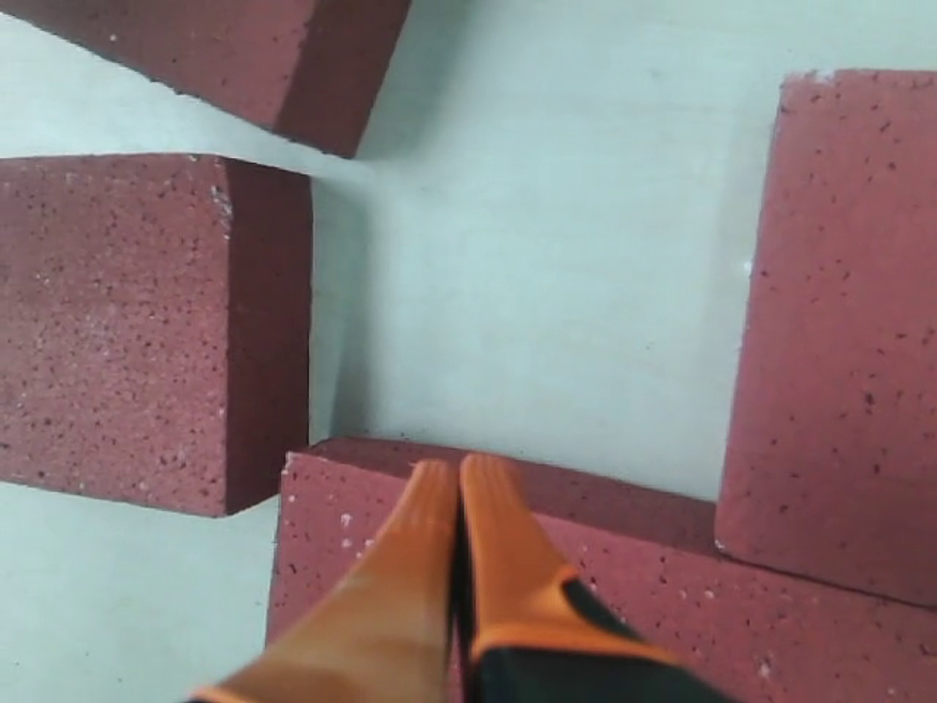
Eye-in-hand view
What distance is the brick located at <154, 271> from the robot's fingertips, in cm? Roughly 16.4 cm.
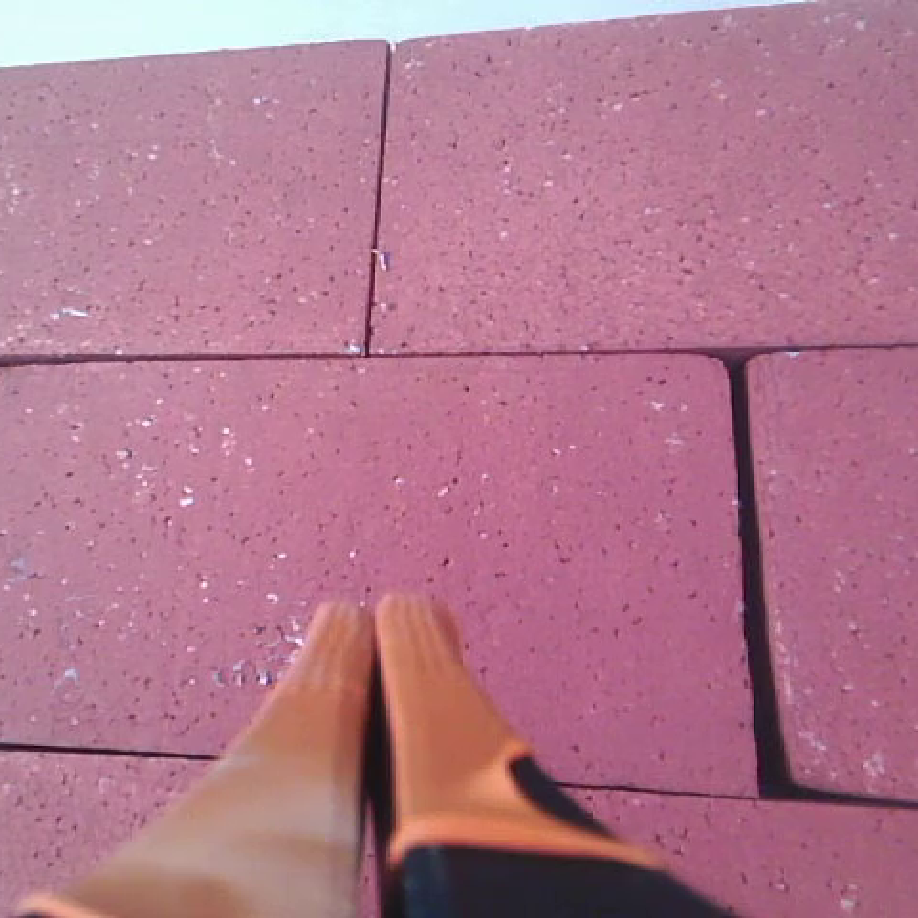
What distance is the brick located at <741, 176> from the robot's fingertips, in cm? Roughly 22.4 cm.
